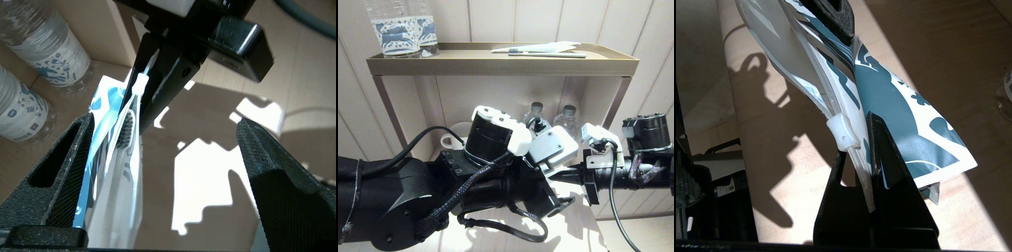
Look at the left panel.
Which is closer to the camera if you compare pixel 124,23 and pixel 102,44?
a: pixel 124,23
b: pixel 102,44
a
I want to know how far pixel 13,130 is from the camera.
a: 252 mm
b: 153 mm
a
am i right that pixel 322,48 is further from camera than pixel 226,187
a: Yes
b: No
a
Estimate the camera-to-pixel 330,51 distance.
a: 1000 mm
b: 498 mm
a
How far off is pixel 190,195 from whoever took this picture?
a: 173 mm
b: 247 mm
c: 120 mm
b
